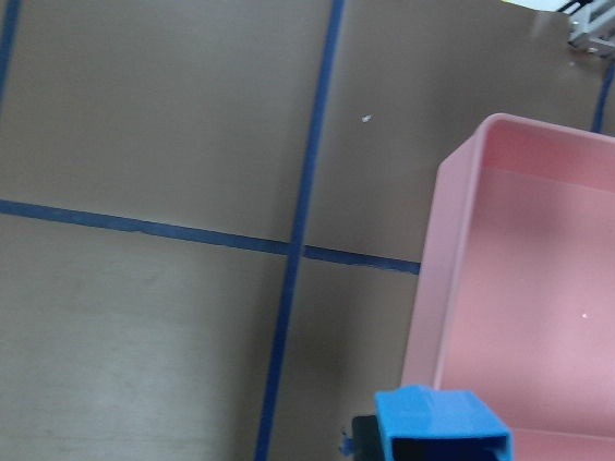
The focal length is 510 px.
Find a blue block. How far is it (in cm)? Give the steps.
Pixel: (432, 429)
Edges: (382, 440), (512, 453)
Span in pixels = sqrt((512 - 382)^2 + (453 - 440)^2) = 131 px
Actual span: about 3.4 cm
Distance = focal length * actual span / span in pixels = 510 * 3.4 / 131 = 13.2 cm
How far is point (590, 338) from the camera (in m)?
0.453
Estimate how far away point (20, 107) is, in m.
0.378
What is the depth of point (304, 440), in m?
0.418
